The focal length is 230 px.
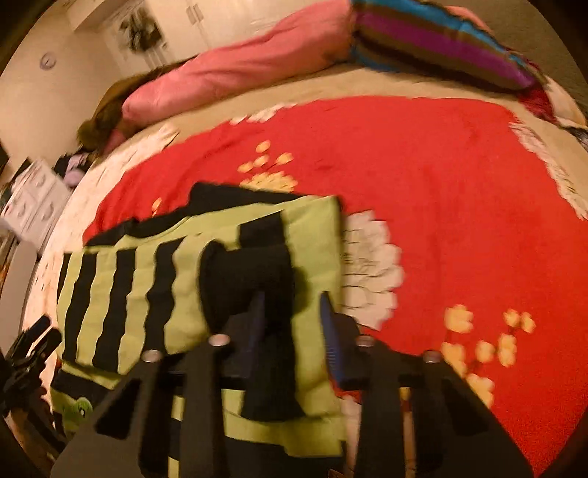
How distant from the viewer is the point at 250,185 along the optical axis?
0.840 feet

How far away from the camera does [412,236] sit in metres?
0.172

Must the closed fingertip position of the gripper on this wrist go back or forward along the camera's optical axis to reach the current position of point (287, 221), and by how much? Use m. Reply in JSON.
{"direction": "forward", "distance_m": 0.058}

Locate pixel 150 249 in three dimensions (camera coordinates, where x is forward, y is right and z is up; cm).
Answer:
(20.5, -15.1, -0.8)

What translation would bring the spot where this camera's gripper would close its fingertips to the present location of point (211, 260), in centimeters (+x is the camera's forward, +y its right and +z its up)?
(0.6, -5.2, 2.5)

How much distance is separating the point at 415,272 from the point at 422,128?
217 mm

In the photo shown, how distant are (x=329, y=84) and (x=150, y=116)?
65.1 cm

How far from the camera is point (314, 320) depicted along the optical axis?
0.457 feet

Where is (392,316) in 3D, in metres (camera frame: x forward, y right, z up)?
(0.143, 0.071, -0.053)

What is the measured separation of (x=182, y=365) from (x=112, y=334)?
0.190 meters

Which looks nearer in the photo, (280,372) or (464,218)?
(280,372)

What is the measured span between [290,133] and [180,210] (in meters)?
0.180

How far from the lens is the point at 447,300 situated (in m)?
0.134

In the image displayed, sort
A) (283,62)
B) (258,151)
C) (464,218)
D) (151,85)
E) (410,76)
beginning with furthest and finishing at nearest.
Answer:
(151,85), (283,62), (410,76), (258,151), (464,218)

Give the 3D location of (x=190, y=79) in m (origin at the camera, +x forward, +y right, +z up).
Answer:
(0.519, -0.319, 0.509)

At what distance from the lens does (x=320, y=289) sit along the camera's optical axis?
6.03 inches

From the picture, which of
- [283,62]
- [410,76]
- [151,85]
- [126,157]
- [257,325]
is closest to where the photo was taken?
[257,325]

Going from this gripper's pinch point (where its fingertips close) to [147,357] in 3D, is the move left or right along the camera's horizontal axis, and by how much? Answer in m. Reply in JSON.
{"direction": "left", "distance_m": 0.053}

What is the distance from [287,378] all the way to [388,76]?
641mm

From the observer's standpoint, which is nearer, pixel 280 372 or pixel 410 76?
pixel 280 372

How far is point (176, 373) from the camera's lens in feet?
0.199

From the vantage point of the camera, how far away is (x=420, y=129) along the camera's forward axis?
24.3cm

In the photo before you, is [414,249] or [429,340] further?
[414,249]

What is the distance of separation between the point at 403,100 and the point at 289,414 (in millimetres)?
435

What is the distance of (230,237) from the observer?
7.76 inches

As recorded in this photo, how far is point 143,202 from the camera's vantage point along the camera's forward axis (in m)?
0.308

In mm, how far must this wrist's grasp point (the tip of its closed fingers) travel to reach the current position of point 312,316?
21
